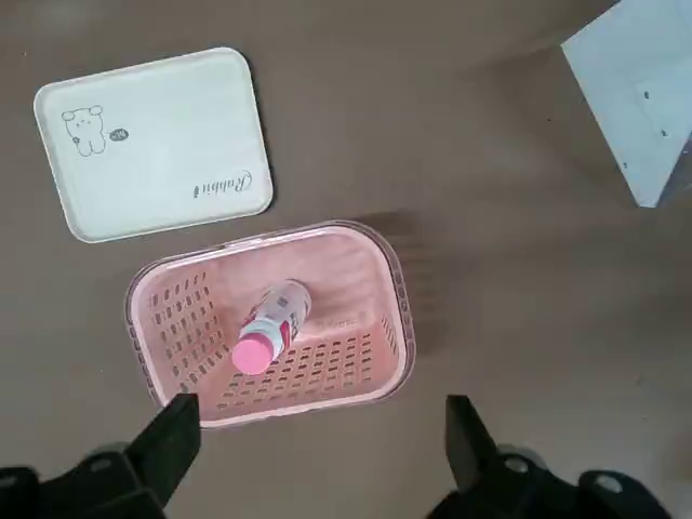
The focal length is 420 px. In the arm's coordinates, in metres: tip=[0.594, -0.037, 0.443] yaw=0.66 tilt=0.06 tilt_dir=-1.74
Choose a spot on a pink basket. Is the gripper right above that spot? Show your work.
Pink basket: pixel (178, 324)
Spot straight below the gripper: (362, 248)
Offset right in the picture ≈ -0.223 m
Offset up in the picture ≈ -0.084 m
Picture right, in the arm's axes = (cos(yaw), sin(yaw)) = (cos(0.66), sin(0.66)) = (0.790, 0.613)
Picture up, in the arm's axes = (-sin(yaw), cos(yaw)) = (-0.613, 0.790)
Move = offset right × picture right + offset up × picture up = -0.223 × (0.790, 0.613) + (-0.084) × (-0.613, 0.790) = (-0.125, -0.203) m
Goal = tip + move = (0.594, -0.037) + (-0.125, -0.203) = (0.469, -0.240) m
Distance to move = √((-0.125)² + (-0.203)²) = 0.238 m
Lined up (within 0.02 m)? 0.238 ≥ 0.02, so no
